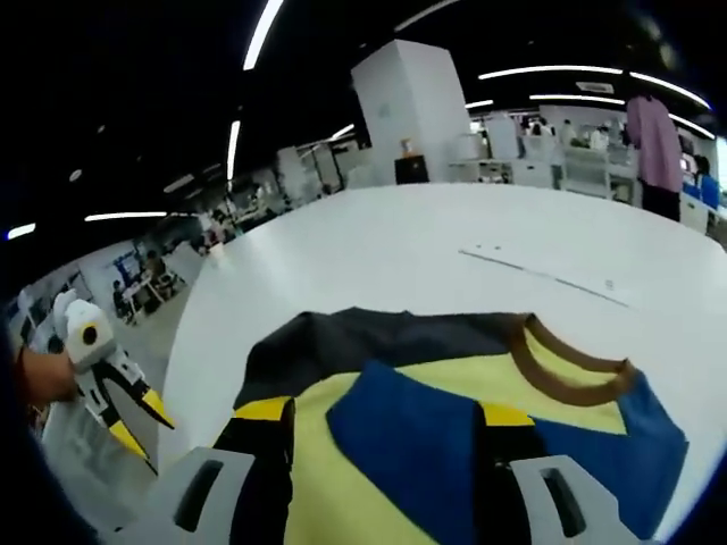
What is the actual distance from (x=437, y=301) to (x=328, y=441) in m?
0.20

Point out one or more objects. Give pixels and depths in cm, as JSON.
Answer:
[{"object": "grey sleeve", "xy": [351, 338], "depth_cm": 24.9}, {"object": "brown collar", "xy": [563, 365], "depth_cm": 15.3}, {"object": "blue sleeve", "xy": [415, 433], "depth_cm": 15.3}]

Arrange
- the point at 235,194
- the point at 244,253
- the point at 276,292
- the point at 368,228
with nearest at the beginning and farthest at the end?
the point at 276,292 < the point at 368,228 < the point at 244,253 < the point at 235,194

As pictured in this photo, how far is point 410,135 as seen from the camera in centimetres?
231.4

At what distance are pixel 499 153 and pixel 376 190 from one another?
1419mm

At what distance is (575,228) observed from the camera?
357 millimetres

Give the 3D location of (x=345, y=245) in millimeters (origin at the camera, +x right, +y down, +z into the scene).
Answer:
(-71, -108, 565)

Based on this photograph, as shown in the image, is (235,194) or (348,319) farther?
(235,194)

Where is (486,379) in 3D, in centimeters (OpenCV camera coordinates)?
(9.2, 7.4, 17.6)

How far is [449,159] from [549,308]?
2.79 metres

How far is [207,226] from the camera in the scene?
419.3 cm

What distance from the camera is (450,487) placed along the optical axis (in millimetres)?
110

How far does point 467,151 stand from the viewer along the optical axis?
2.05m

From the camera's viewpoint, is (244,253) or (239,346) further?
(244,253)

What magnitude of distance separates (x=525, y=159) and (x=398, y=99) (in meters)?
1.60

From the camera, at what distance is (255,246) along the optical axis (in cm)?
91.2

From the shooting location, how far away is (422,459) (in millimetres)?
134

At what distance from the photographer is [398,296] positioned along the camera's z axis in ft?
1.07
